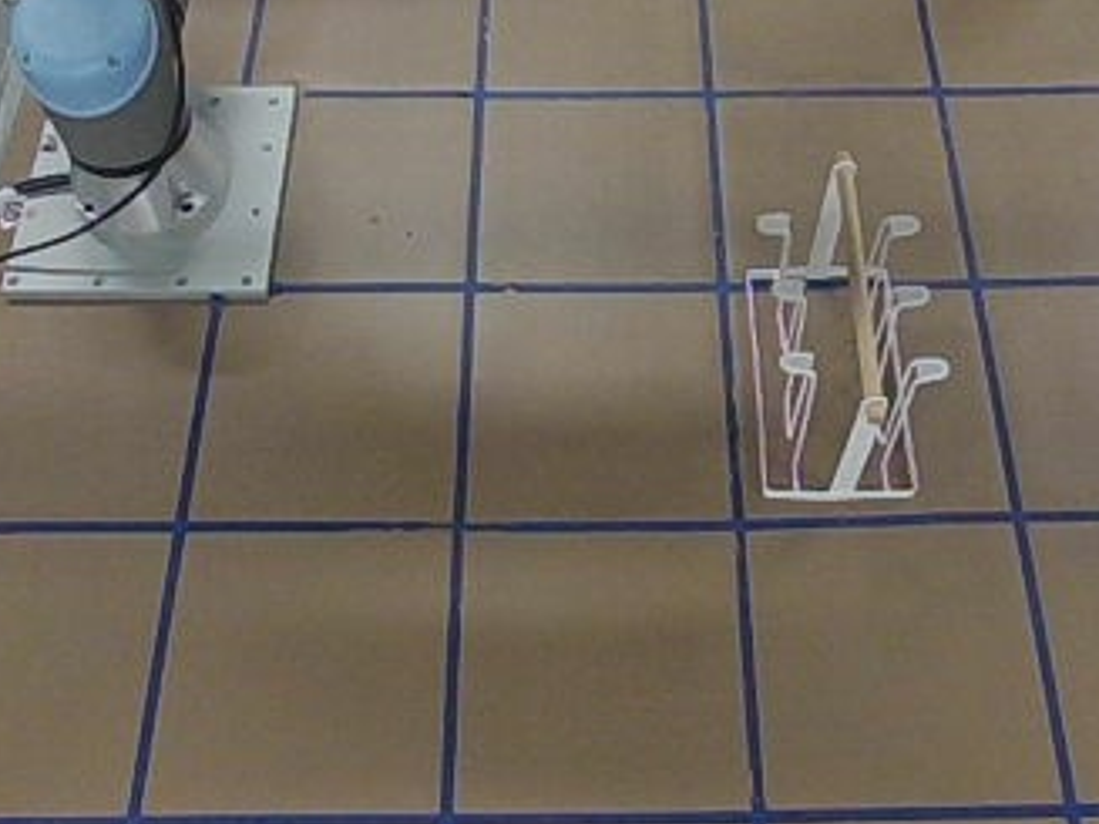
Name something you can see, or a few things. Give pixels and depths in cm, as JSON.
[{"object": "white wire cup rack", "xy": [838, 391], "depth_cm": 112.0}]
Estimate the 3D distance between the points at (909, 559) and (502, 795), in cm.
38.6
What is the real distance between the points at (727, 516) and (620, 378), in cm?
16.2
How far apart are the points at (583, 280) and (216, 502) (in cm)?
39.1
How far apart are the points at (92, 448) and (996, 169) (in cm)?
90.5
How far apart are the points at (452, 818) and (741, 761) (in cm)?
22.8
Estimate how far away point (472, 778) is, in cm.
96.0
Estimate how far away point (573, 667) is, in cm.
100.1
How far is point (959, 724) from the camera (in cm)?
97.7
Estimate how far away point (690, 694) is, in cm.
99.3
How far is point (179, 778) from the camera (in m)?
0.962
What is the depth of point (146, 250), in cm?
118.3
